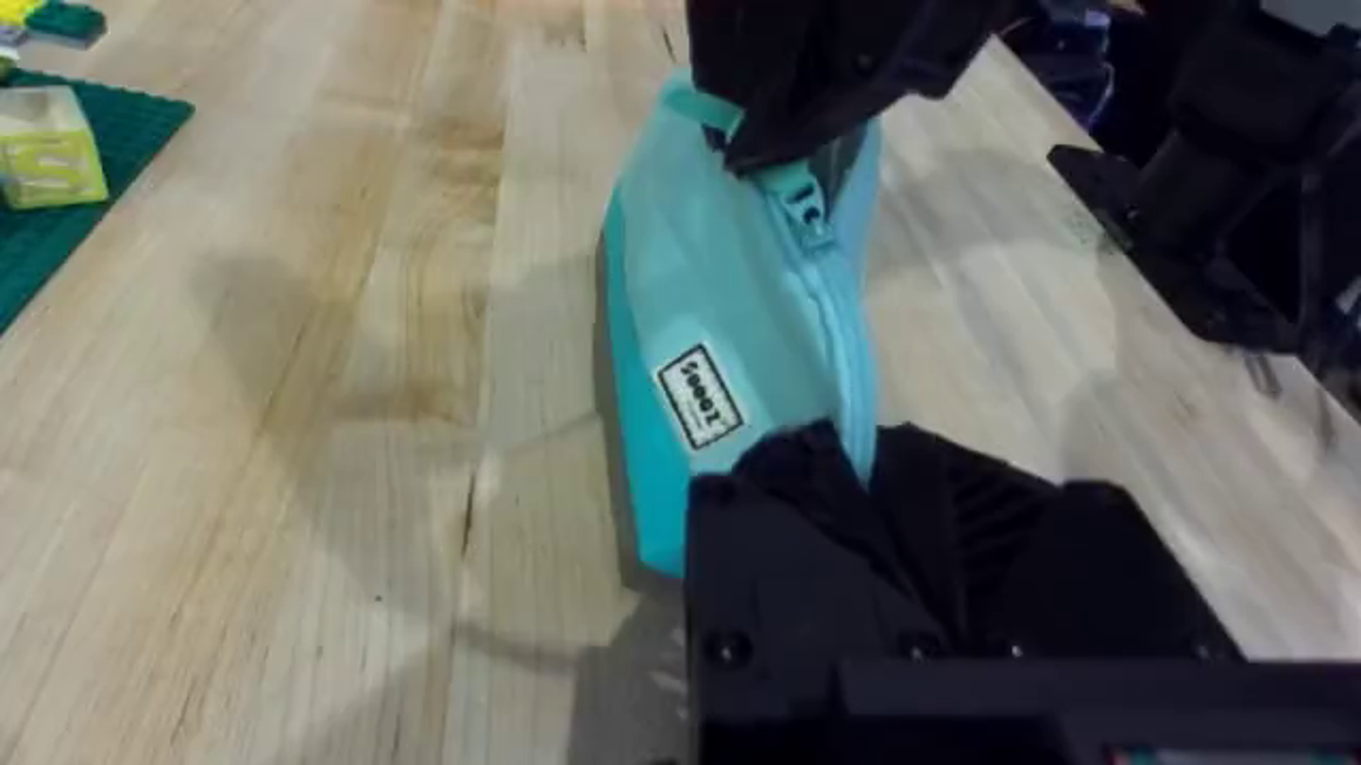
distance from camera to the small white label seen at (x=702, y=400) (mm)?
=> 226
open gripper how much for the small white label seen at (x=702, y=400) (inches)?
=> 0.7
